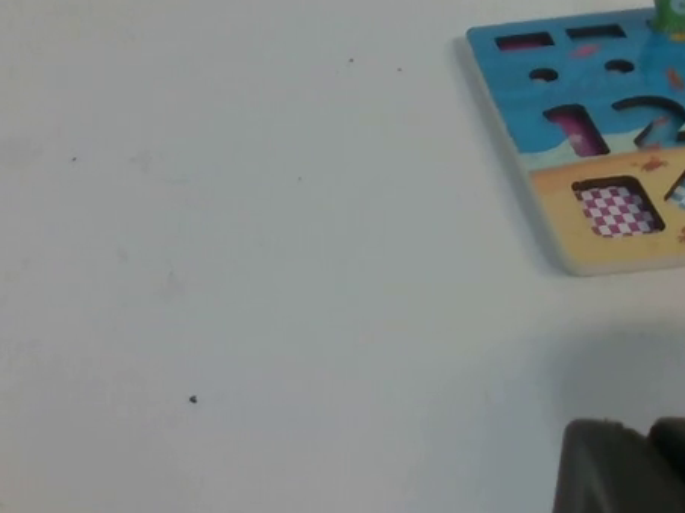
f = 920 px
Check: the spot at (647, 221) nearer than 20 centimetres to camera? Answer yes or no.

No.

how far away is the spot at (419, 82) from the camera in this shot
Answer in a sentence.

It's roughly 42.8 centimetres from the lens.

Say how far the spot at (467, 83) is from the spot at (419, 82). Tell me briefly.

Best guess: 2.2 centimetres.

